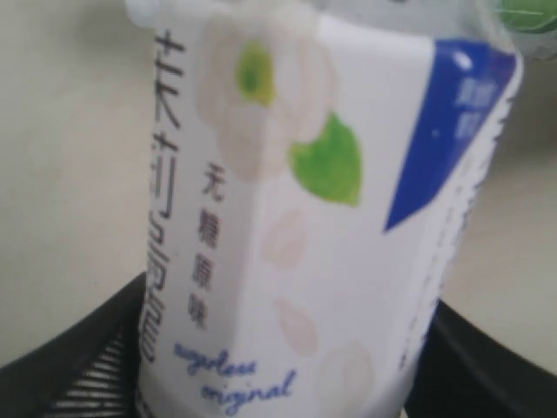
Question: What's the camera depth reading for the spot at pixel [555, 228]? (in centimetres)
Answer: 27.0 cm

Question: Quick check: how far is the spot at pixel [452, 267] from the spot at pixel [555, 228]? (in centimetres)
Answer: 6.7 cm

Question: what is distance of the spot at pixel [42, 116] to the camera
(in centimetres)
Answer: 27.1 cm

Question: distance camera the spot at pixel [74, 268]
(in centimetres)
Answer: 28.3 cm

